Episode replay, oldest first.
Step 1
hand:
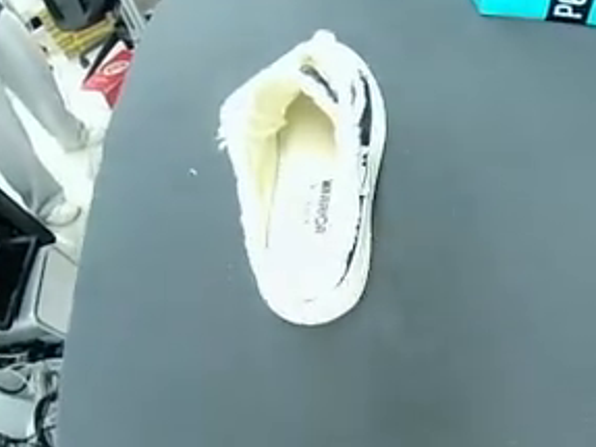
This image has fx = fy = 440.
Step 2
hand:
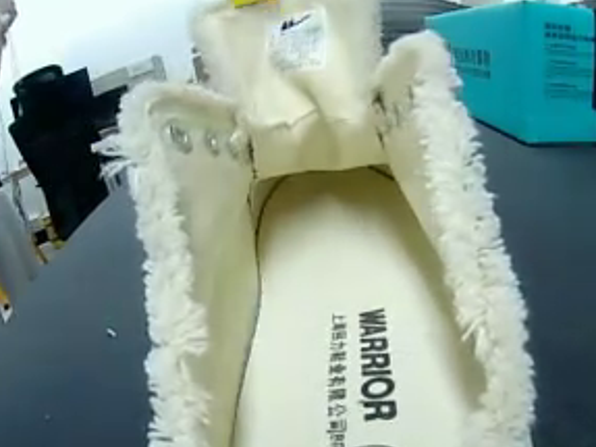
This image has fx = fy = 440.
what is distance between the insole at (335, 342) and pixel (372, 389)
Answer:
2.0 cm
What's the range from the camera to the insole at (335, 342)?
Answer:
11.4 cm
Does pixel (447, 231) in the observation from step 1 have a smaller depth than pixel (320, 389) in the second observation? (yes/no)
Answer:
No
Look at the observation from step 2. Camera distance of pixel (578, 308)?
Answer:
15.1 cm
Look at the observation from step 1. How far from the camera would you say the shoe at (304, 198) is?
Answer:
32.3 cm
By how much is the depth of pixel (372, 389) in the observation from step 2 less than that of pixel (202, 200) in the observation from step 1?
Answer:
28.3 cm
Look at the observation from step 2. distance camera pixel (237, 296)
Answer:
12.2 cm
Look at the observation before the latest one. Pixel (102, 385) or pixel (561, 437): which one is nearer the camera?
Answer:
Pixel (561, 437)
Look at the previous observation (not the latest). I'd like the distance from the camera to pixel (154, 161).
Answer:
42.4 cm
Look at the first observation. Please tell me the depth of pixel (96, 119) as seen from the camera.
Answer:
186.0 cm
